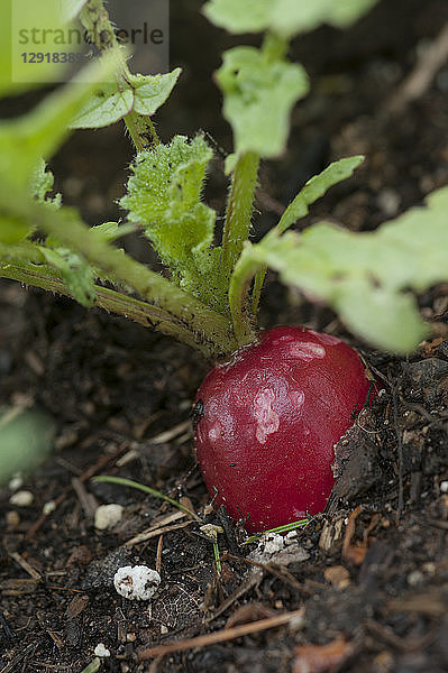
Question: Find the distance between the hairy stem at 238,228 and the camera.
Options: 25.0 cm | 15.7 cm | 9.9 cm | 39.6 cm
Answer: 15.7 cm

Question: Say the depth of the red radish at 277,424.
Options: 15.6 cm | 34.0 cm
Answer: 15.6 cm

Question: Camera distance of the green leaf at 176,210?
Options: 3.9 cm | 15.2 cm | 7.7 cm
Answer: 15.2 cm

